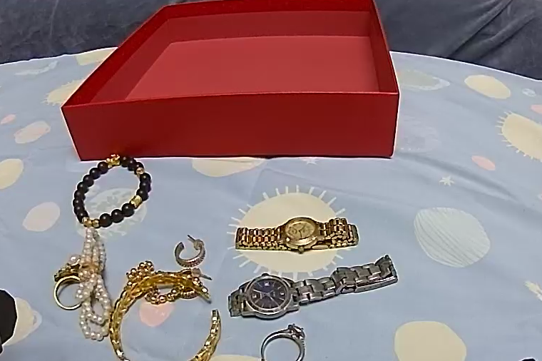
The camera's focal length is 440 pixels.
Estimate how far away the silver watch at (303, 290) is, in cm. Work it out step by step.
Real size ~ 8.8 cm
Opposite edges: (228, 303), (397, 276)
Size in pixels = sqrt((397 - 228)**2 + (303 - 276)**2) = 171 px
Distance from the camera = focal length * real size / size in pixels = 440 * 8.8 / 171 = 22.6 cm
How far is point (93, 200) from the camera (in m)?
0.269
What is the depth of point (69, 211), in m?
0.261
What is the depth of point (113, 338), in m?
0.195
